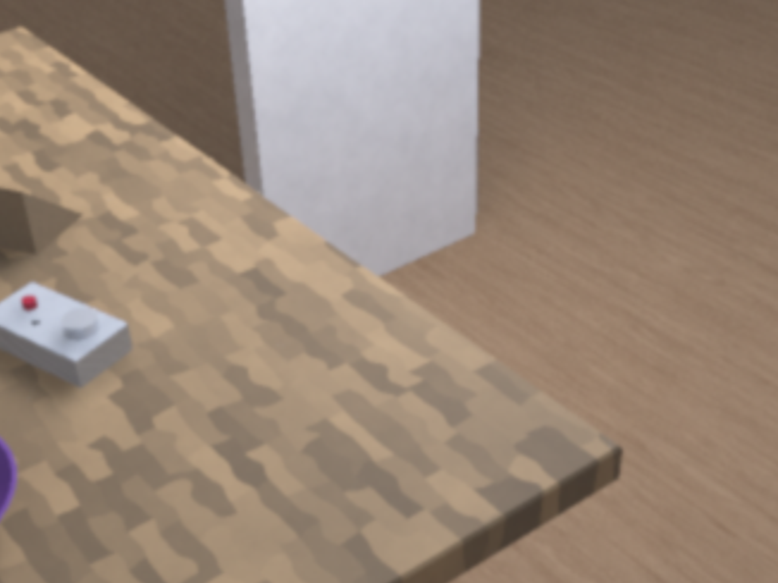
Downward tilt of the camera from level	34°
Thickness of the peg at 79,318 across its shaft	26 mm
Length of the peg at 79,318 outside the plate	10 mm
